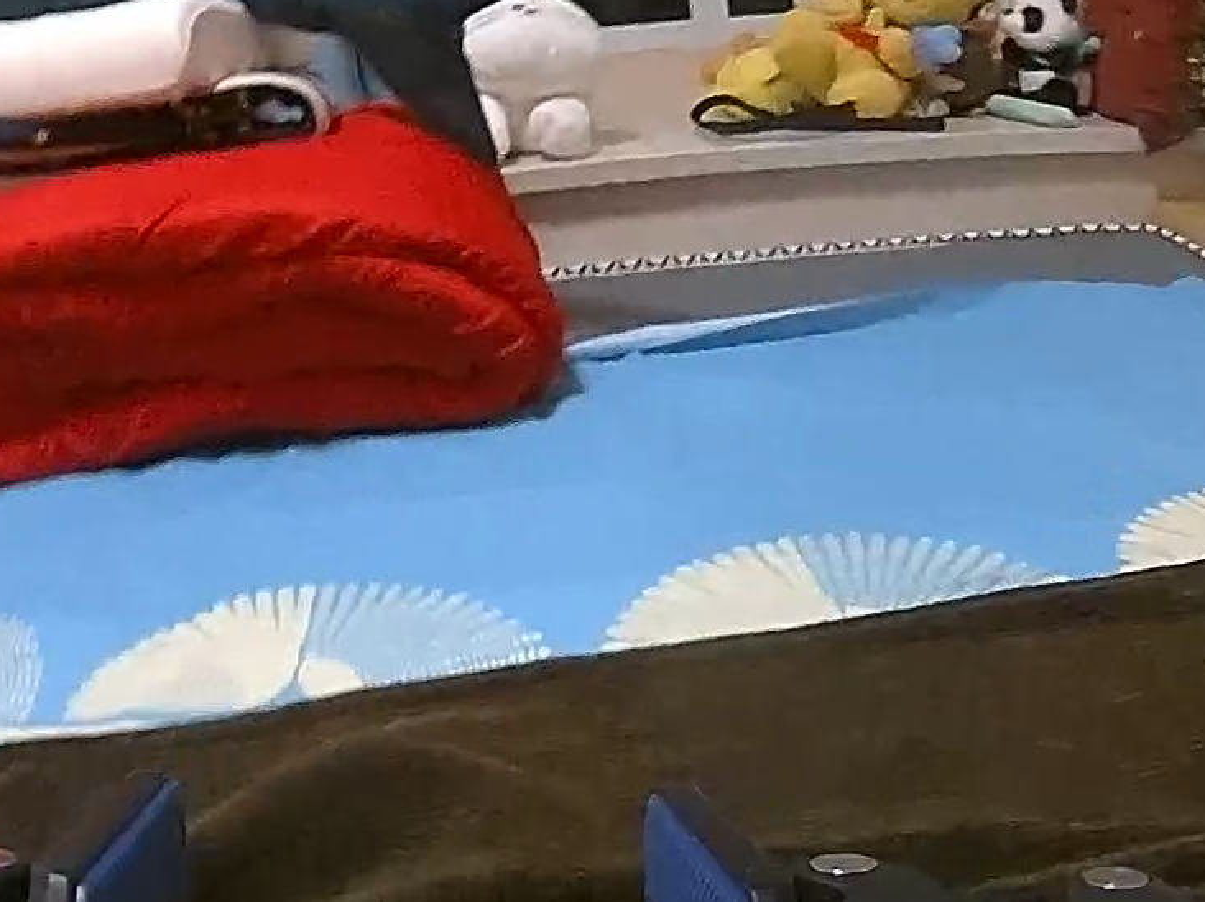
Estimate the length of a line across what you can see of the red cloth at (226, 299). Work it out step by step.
Physical span ≈ 24.8 cm
Edges: (207, 154), (244, 437)
Apparent span = √((244 - 207)² + (437 - 154)²) = 285 px
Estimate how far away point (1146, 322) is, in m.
1.013
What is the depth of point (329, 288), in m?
0.981
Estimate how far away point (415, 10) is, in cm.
109.0
